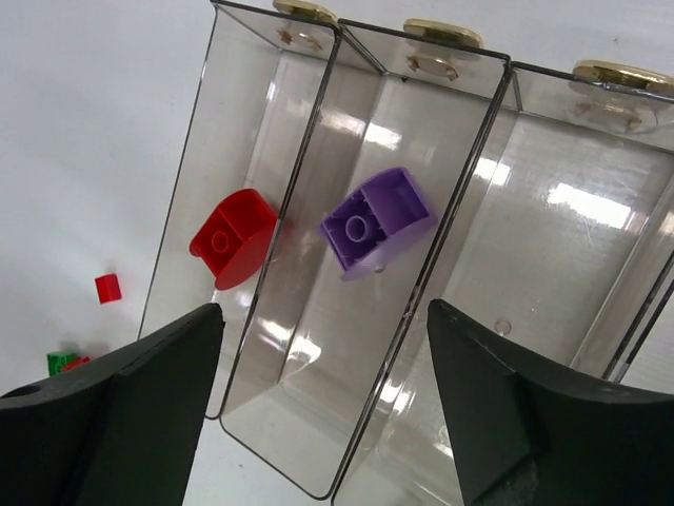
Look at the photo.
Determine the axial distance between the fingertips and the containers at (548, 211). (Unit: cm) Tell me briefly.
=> Looks like 7.2 cm.
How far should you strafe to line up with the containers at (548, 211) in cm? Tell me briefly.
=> 11.2 cm to the right, approximately.
